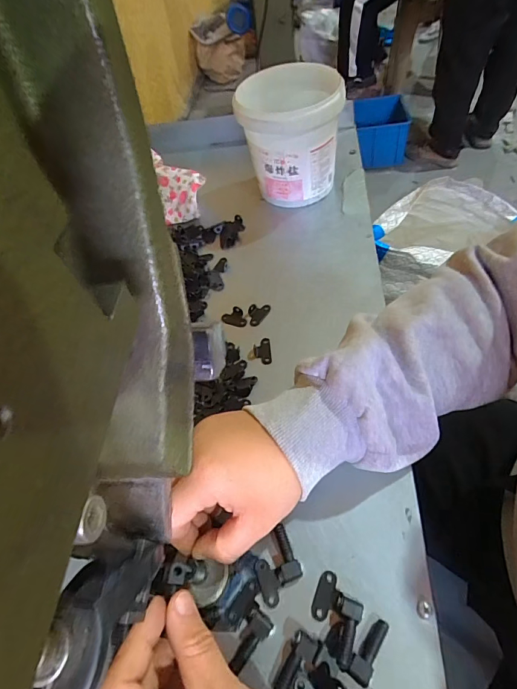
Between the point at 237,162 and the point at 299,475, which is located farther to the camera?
the point at 237,162

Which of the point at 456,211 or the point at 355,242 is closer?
the point at 355,242

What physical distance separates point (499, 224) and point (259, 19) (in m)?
2.03

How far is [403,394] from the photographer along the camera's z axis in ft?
0.85

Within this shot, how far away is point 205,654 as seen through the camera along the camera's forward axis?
199 mm

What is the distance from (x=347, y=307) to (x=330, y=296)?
0.03 m

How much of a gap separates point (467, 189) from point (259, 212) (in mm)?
579

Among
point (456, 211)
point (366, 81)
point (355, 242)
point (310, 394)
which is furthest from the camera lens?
point (366, 81)

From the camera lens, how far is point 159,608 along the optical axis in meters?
0.21

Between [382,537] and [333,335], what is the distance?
0.18 metres

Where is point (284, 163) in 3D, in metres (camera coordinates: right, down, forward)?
(0.031, -0.210, 0.443)

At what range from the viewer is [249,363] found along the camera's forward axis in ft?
1.23

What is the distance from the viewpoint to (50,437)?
76mm

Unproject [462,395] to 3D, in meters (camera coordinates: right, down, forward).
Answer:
(0.154, 0.039, 0.287)

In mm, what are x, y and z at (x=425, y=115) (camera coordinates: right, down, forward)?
(839, -1151, 1893)

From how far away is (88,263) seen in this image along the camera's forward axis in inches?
5.06

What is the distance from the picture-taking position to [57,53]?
106 millimetres

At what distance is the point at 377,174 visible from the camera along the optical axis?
184.3cm

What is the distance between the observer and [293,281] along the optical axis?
16.82 inches

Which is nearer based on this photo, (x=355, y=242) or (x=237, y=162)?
(x=355, y=242)

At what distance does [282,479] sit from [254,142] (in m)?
0.38

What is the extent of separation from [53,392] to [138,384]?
65 mm

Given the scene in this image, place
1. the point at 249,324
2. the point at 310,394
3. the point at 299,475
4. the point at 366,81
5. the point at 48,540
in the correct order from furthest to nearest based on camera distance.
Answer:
the point at 366,81 > the point at 249,324 > the point at 310,394 > the point at 299,475 > the point at 48,540
